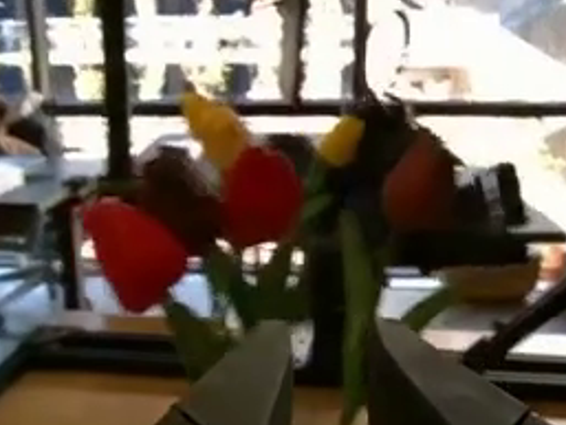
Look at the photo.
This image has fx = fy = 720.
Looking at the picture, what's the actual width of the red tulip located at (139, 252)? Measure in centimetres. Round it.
3 centimetres
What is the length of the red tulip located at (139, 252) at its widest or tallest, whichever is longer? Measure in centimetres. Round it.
4 centimetres
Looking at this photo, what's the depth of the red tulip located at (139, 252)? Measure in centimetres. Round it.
27 centimetres
